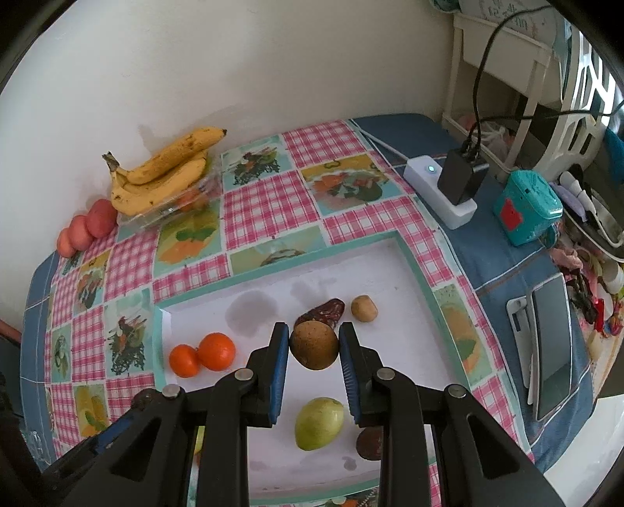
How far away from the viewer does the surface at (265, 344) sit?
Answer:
I'd estimate 22.9 cm.
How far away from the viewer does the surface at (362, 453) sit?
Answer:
I'd estimate 15.1 cm.
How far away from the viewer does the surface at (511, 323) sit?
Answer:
I'd estimate 20.0 cm.
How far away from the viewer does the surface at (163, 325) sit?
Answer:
I'd estimate 23.7 cm.
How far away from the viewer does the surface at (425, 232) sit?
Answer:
I'd estimate 26.2 cm.
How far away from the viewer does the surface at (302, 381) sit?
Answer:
I'd estimate 20.8 cm.
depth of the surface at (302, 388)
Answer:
About 20.5 cm.
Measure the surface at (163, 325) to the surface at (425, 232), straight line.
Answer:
About 33.1 cm apart.
